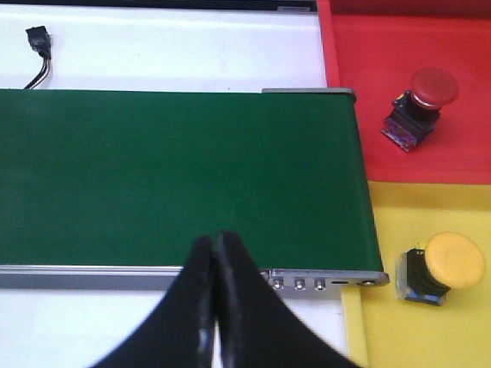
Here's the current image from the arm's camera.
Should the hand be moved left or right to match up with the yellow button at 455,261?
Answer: Going by the photo, right.
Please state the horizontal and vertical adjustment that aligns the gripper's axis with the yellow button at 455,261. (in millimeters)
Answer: Move the gripper 153 millimeters to the right and 93 millimeters down.
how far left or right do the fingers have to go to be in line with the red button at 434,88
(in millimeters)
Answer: My estimate is 176 millimeters to the right.
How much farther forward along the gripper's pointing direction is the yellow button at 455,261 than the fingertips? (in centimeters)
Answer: Around 13.8 centimeters to go.
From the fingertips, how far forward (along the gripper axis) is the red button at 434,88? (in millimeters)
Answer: It's 247 millimeters.
